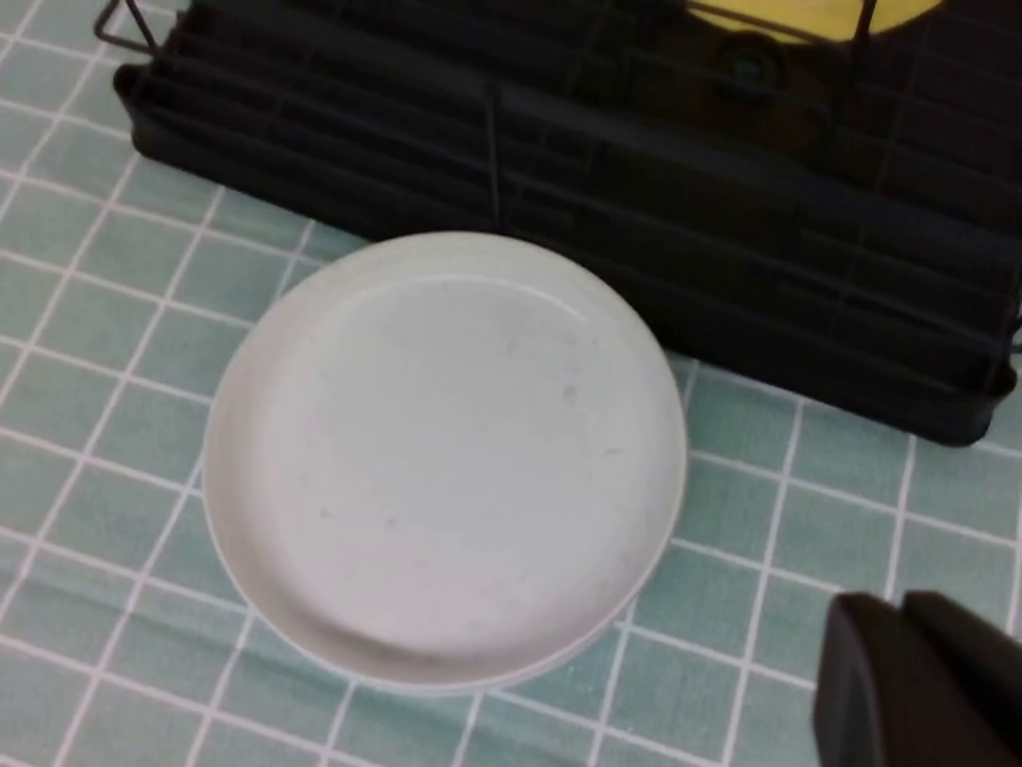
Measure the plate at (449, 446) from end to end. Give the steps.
Actual size ≈ 18.8 cm
Edge pixels: (294, 643), (596, 279)
Apparent size = √((596 − 294)² + (643 − 279)²) = 473 px
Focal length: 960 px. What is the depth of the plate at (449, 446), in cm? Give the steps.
Depth = focal length × actual size ÷ apparent size = 960 × 18.8 ÷ 473 = 38.2 cm
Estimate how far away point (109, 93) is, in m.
0.495
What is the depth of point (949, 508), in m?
0.413
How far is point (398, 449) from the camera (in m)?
0.402
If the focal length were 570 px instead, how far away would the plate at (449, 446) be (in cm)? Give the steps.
Depth = focal length × actual size ÷ apparent size = 570 × 18.8 ÷ 473 = 22.7 cm
